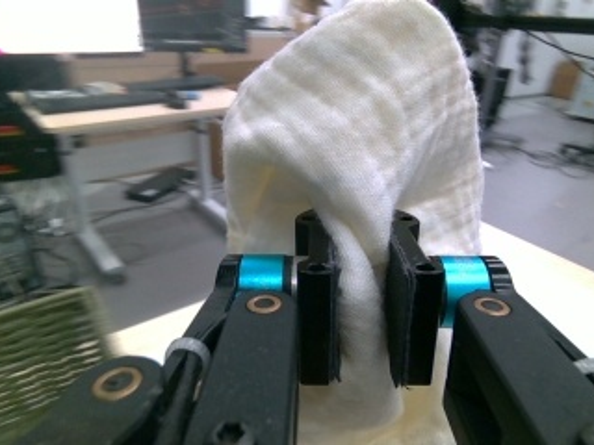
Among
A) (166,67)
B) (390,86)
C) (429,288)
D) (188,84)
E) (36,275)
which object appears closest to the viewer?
(429,288)

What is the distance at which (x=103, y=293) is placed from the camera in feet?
5.10

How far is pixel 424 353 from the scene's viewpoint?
8.1cm

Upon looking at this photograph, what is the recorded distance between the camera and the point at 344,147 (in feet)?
0.31

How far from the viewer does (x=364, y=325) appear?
0.09m

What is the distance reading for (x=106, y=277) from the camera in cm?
160.1

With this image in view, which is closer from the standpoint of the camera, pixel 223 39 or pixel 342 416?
pixel 342 416

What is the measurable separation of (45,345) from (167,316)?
18.2 centimetres

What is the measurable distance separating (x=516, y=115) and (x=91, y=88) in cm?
454.1

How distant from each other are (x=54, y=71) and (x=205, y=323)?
2026mm

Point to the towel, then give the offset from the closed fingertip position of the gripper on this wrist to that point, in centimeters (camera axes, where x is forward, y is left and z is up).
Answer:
(366, 139), offset (-1.6, -0.2, 2.7)

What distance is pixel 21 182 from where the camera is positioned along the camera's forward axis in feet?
8.02

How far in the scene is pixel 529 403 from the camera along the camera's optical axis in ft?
0.16

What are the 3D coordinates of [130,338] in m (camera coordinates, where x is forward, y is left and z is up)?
(0.484, 0.196, -0.137)

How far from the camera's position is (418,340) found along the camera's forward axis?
80 millimetres

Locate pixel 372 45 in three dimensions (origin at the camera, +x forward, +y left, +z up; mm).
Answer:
(100, -19, 44)

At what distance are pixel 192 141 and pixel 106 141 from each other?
38.0 centimetres

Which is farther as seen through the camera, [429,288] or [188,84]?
[188,84]
